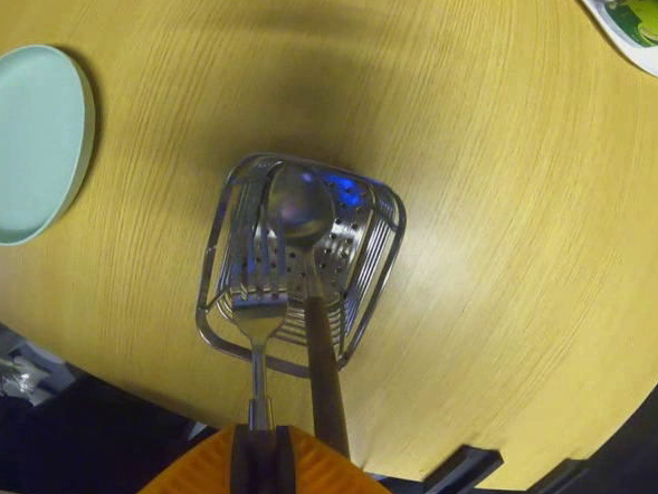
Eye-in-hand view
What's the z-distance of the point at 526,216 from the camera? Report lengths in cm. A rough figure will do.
23 centimetres.
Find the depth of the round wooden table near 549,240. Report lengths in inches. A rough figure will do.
The camera is 9 inches from the round wooden table near 549,240.
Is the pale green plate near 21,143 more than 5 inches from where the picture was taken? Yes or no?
yes
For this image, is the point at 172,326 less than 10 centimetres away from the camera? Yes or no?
no
